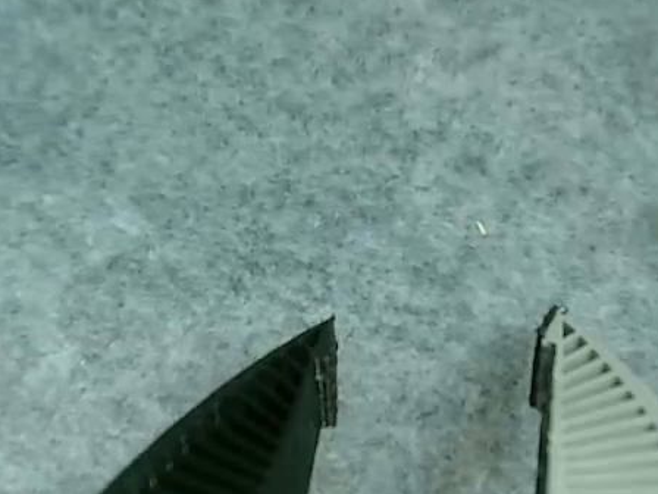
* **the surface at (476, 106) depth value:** 12 cm
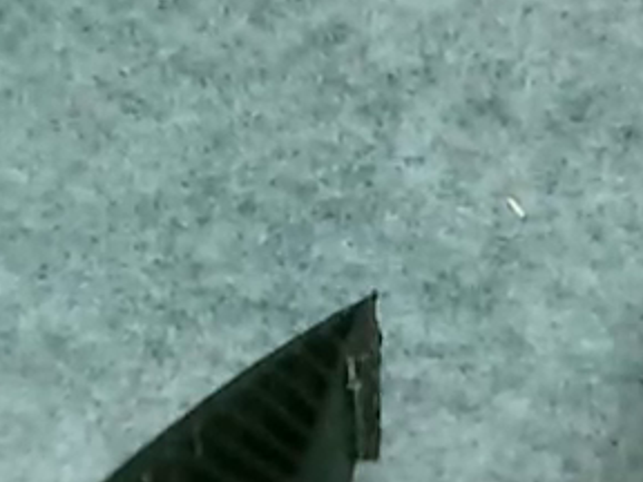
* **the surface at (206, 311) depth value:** 13 cm
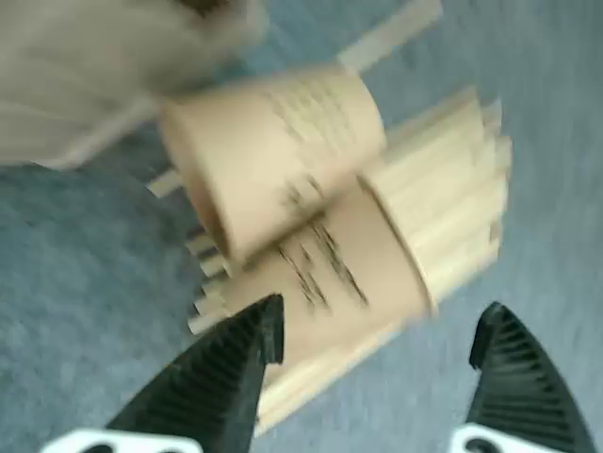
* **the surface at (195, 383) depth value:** 9 cm
